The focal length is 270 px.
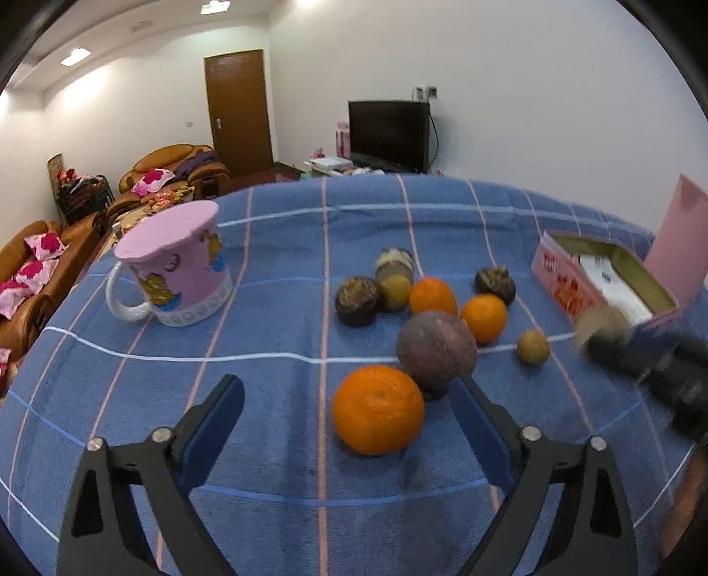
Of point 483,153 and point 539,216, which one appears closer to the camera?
point 539,216

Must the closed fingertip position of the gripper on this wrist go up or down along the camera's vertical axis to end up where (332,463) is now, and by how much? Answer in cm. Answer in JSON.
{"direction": "down", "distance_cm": 5.0}

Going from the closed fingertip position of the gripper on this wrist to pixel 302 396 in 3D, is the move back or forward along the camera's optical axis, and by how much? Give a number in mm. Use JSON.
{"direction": "forward", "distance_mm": 25}

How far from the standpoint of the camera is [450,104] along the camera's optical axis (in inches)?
45.30

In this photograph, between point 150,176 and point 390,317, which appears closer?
point 390,317

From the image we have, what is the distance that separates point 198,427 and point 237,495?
71mm

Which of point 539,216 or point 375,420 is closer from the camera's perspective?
point 375,420

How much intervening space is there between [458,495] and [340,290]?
0.510ft

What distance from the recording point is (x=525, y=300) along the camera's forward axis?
0.220 meters

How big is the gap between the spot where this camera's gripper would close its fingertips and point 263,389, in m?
0.061

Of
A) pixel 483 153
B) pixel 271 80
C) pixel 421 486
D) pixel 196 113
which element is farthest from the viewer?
pixel 271 80

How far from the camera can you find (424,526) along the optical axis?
0.311 ft

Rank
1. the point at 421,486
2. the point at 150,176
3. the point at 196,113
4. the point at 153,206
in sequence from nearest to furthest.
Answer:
the point at 421,486 < the point at 153,206 < the point at 150,176 < the point at 196,113

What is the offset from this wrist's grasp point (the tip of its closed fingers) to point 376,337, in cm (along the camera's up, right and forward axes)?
(1.0, 2.2, 6.2)

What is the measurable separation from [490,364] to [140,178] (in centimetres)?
378.3

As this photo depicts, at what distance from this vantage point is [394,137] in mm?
1457

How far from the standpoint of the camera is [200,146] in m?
2.767

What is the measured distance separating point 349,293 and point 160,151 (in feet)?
12.779

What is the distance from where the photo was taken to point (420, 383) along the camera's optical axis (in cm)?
14.2

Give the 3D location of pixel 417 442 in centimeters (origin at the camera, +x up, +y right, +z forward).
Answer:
(-7.7, 4.0, 13.2)

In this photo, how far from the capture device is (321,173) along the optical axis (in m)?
2.010

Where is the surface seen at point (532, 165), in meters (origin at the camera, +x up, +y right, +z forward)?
(0.650, 0.879, 0.936)

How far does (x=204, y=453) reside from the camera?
67mm

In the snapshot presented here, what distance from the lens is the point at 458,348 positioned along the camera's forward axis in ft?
0.431

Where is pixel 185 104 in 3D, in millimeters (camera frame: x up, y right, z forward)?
(2771, -2249, 2511)

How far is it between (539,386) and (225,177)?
10.669 ft

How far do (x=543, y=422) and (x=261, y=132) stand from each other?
4479mm
